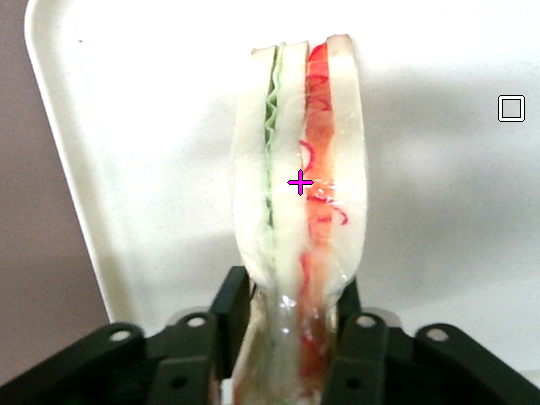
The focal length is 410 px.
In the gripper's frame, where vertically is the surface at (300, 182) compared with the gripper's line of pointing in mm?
Up 47 mm.
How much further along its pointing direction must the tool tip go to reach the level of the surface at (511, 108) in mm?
50 mm.
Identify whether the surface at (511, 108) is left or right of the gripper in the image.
Right.
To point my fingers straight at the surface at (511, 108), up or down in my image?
Up.
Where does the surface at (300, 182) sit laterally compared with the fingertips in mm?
Right 4 mm.
